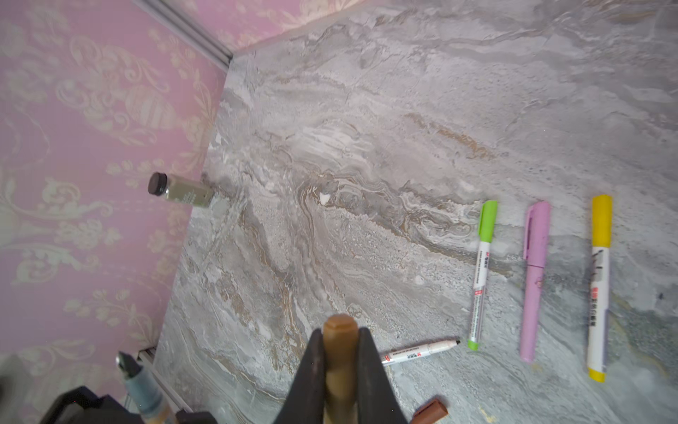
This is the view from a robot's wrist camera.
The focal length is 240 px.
What's the camera depth reading for the stubby tan cap at (339, 330), in cm? -> 7.9 cm
is the point at (481, 43) closer than 40 cm to the camera -> yes
What depth does the camera see the point at (96, 312) at, in cm? -> 49.5 cm
What depth does the camera see the point at (359, 140) at, in cm? -> 36.2 cm
Compare the point at (411, 207) with the point at (509, 374): which one is closer to the camera? -> the point at (509, 374)
Roughly how far is the point at (201, 294) from the stubby tan cap at (339, 330) in the actual scene, in cm? -> 51.2 cm
